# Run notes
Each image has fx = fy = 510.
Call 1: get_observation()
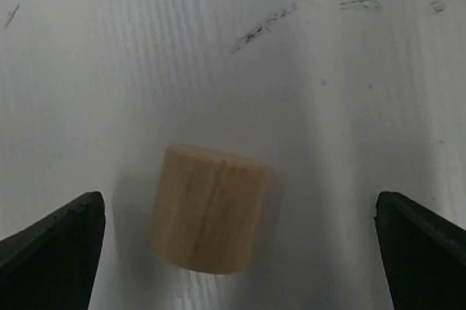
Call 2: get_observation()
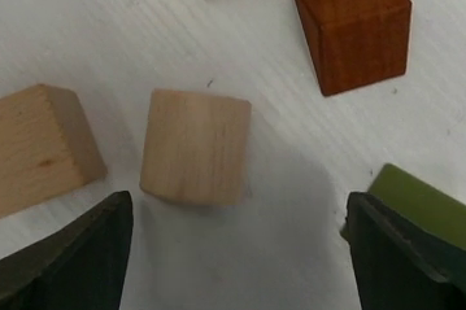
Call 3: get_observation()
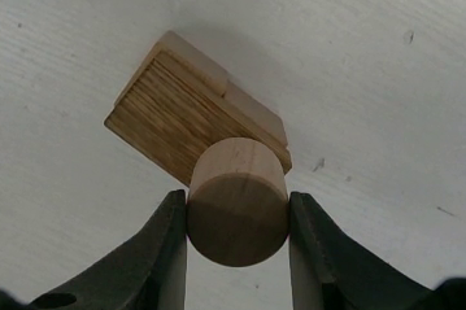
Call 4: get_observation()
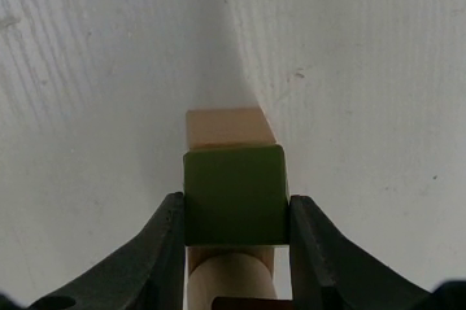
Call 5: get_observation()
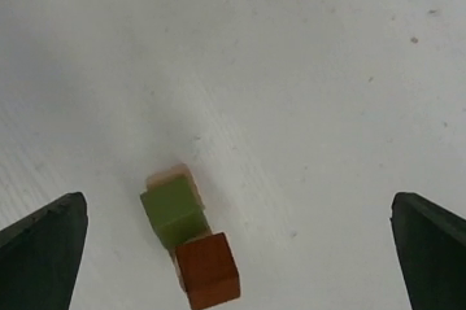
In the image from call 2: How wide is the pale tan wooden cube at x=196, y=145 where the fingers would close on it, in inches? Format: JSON {"result_in": 1.1}
